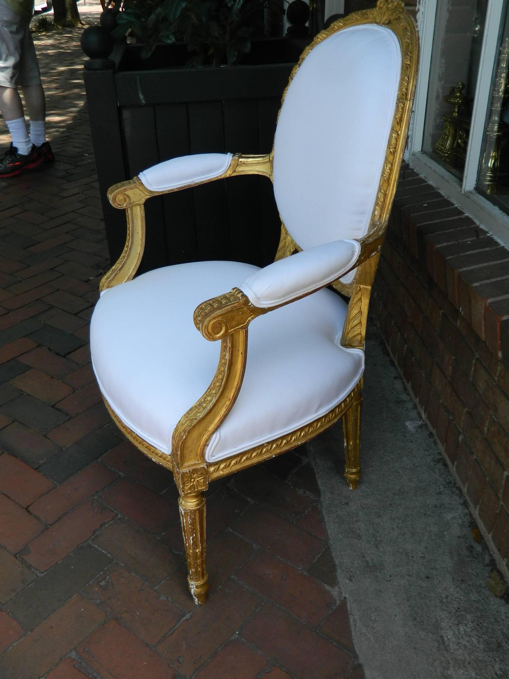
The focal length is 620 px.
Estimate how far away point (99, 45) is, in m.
2.143
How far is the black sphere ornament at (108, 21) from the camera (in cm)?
255.7
